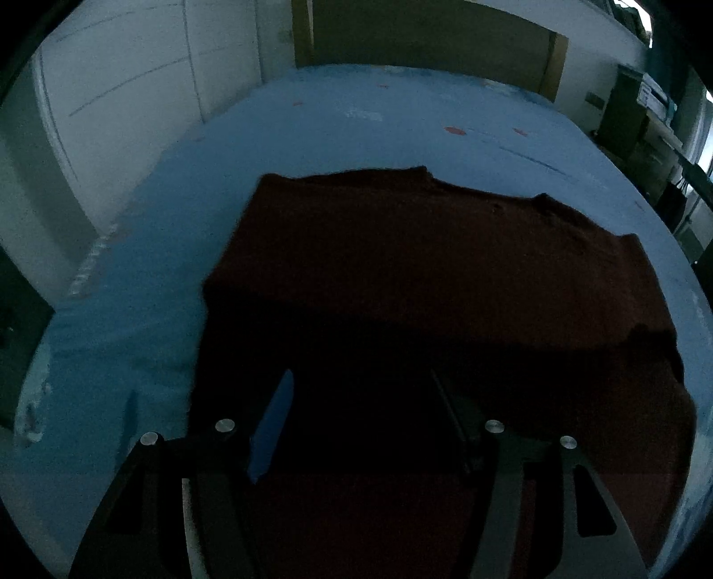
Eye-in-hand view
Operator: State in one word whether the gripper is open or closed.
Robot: Open
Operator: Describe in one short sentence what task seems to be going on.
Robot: A dark red garment seems to be being folded.
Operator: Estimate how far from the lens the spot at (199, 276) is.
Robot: Depth: 23.6 centimeters.
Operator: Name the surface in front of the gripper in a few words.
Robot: A bed with a blue cover
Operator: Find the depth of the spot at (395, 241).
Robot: That's 21.9 centimeters.
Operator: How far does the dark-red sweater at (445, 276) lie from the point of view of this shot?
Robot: That's 19.8 centimeters.
